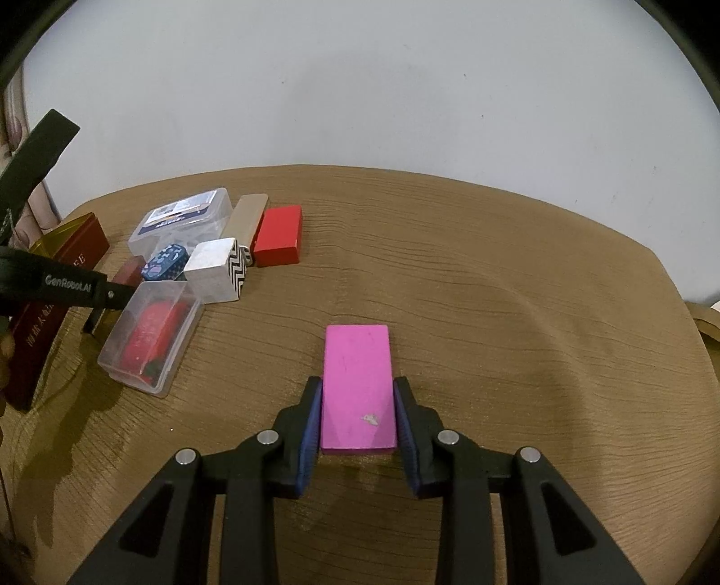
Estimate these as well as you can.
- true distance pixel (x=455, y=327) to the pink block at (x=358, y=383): 6.8 centimeters
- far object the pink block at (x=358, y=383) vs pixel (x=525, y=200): pixel (x=525, y=200)
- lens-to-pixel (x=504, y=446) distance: 10.2 centimeters
